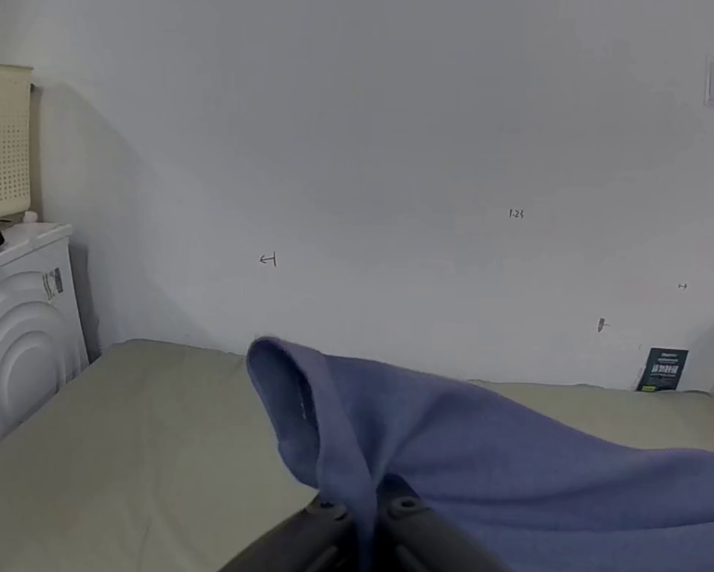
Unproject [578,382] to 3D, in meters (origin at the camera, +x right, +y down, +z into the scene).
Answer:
(0.707, 0.304, 1.175)

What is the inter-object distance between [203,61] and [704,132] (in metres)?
1.460

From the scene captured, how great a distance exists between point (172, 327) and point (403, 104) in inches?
37.48

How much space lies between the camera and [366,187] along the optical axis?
105.6cm

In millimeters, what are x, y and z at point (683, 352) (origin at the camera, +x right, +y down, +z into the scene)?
(1108, 217, 1109)

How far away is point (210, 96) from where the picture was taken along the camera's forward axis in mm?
1009

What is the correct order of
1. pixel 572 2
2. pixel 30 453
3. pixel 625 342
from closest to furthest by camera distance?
pixel 30 453
pixel 572 2
pixel 625 342

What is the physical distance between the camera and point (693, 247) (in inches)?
39.54

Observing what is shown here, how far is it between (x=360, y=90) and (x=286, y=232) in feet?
1.390

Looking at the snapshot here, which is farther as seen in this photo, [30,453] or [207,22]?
[207,22]

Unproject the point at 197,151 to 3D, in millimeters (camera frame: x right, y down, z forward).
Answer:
(-442, -374, 1059)

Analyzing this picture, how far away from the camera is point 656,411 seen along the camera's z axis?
38.62 inches

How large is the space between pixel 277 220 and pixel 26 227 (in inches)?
31.06

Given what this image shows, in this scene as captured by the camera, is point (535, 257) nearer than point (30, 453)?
No

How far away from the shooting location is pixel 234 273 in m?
1.161

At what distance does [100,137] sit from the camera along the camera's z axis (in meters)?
1.064

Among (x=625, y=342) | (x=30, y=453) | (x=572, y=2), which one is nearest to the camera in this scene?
(x=30, y=453)

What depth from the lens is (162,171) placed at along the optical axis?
108.3 cm

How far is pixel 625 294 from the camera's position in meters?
1.075

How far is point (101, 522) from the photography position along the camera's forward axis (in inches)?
21.39

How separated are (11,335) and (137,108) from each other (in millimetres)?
715

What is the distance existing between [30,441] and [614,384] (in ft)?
5.357

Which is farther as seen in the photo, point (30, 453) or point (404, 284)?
point (404, 284)
